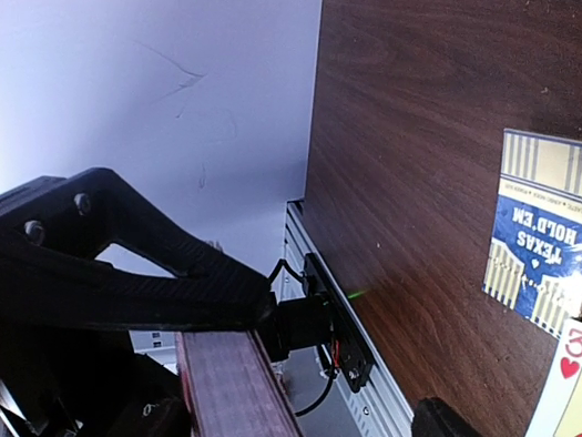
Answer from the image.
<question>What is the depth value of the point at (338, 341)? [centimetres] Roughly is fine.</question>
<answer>43</answer>
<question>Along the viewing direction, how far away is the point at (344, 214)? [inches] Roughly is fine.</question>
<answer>16</answer>
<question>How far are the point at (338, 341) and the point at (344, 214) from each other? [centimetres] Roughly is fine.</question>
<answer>15</answer>
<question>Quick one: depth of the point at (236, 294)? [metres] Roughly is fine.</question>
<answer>0.09</answer>
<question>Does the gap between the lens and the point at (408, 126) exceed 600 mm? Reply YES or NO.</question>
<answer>NO</answer>
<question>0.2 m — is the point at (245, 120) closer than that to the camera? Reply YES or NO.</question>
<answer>NO</answer>
